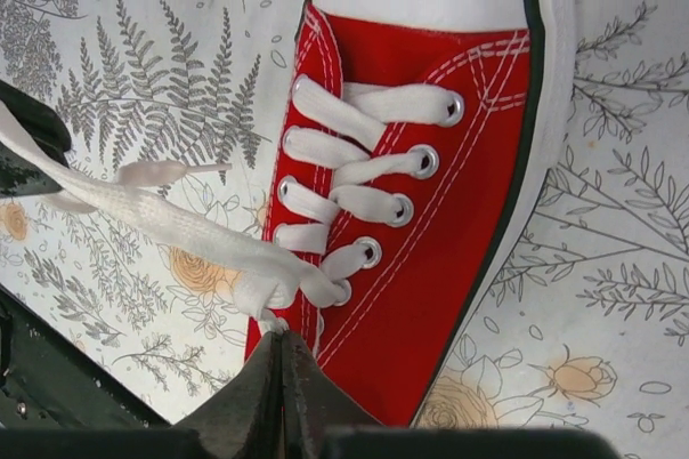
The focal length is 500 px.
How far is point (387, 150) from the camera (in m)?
0.148
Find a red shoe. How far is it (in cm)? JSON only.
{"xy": [427, 119], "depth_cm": 14.0}
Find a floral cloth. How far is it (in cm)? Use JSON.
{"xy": [612, 347], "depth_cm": 16.8}
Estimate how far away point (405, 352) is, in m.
0.167
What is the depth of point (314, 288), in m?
0.150
